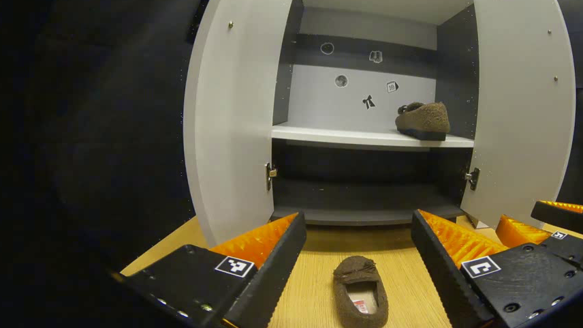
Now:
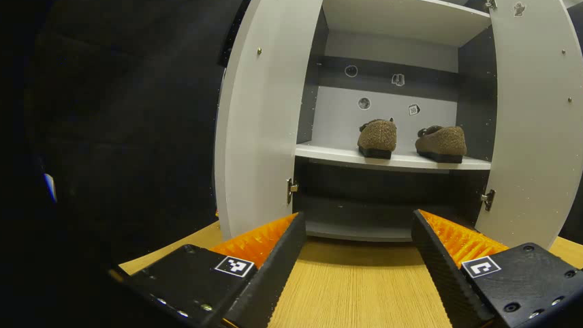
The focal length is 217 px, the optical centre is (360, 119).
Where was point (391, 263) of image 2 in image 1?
[380, 247]
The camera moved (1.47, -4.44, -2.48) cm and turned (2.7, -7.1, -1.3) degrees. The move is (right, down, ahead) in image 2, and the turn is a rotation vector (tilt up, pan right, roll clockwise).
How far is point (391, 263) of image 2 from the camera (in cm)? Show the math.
Match in image 1: (380, 247)
Lens distortion: too large to triangulate
Depth ≈ 44.4 cm
